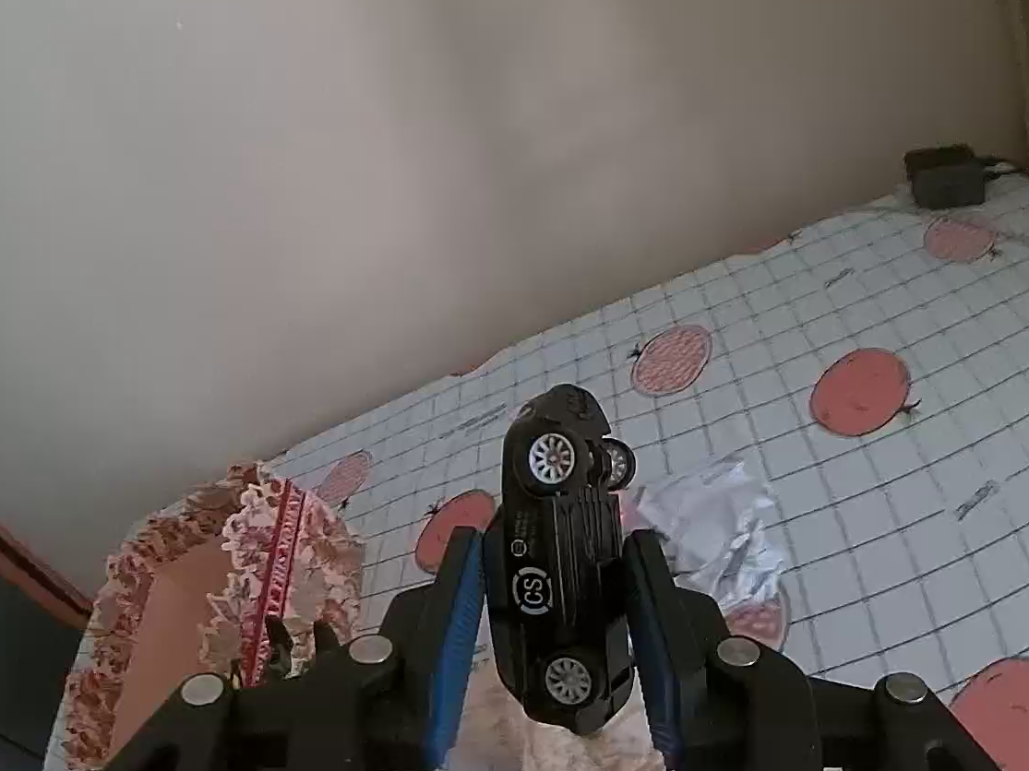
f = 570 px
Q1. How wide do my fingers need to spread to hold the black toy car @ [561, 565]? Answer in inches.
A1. 1 inch

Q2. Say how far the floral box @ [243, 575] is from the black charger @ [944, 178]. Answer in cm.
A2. 58 centimetres

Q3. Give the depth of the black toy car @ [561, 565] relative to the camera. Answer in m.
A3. 0.10 metres

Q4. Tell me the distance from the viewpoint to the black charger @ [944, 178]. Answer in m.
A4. 0.35 metres

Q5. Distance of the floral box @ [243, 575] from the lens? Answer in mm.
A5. 304 millimetres

